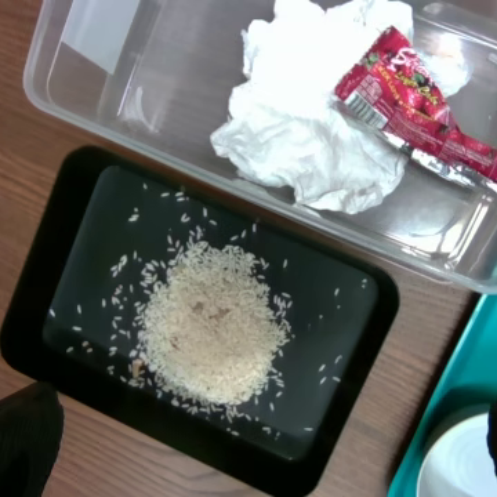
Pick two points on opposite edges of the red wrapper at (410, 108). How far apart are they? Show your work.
Real size ≈ 12.6 cm
Opposite edges: (362, 60), (493, 191)
Size in the image = √((493 - 362)² + (191 - 60)²) = 185 px
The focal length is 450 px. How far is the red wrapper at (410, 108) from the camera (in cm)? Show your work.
Distance = focal length × real size / size in the image = 450 × 12.6 / 185 = 30.6 cm
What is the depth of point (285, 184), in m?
0.340
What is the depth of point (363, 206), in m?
0.324
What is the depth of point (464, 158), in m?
0.299
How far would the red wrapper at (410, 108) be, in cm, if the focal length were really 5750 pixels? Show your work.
Distance = focal length × real size / size in the image = 5750 × 12.6 / 185 = 391.6 cm
